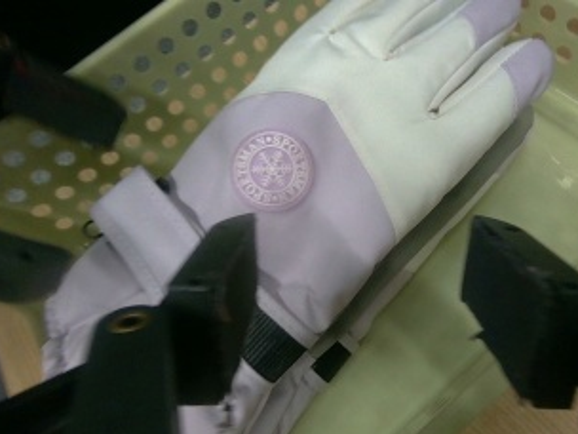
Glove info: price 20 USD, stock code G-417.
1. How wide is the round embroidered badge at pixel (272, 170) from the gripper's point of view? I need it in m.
0.03 meters
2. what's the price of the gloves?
The gloves are priced at 20 USD.
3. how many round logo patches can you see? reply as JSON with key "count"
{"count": 1}
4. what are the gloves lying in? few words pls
a light green plastic basket
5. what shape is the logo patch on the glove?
The logo patch is round.
